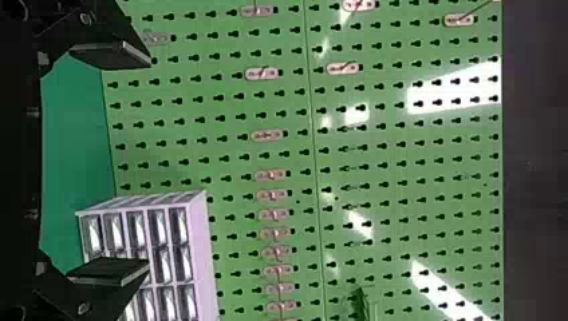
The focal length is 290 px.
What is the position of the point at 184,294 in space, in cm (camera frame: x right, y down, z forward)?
(-20.3, 27.2, 58.9)

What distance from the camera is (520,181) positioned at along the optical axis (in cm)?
178.9

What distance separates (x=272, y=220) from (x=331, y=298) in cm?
26.9

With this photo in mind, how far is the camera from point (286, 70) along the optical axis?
0.708m

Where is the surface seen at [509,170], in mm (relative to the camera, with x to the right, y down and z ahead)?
(1399, 50, 1771)

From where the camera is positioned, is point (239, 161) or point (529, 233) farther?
point (529, 233)

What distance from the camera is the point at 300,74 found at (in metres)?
0.730

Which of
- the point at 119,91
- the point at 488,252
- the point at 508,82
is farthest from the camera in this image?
the point at 508,82

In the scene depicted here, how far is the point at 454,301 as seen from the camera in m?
0.783

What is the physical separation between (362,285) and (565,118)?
1972mm

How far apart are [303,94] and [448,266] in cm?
60.2

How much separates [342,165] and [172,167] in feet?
1.396

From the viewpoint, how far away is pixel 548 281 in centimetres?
190.1

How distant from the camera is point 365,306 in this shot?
727 millimetres

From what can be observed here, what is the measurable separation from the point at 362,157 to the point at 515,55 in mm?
1665

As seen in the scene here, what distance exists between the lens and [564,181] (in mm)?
1839

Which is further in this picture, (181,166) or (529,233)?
(529,233)

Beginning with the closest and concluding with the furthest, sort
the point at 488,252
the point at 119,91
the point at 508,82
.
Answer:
the point at 119,91
the point at 488,252
the point at 508,82

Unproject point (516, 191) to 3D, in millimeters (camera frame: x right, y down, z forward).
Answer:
(1457, 184, 1790)

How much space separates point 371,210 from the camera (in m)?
0.749

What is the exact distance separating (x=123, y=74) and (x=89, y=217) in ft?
1.135

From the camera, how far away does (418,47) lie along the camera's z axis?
28.25 inches

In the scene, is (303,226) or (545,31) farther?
(545,31)
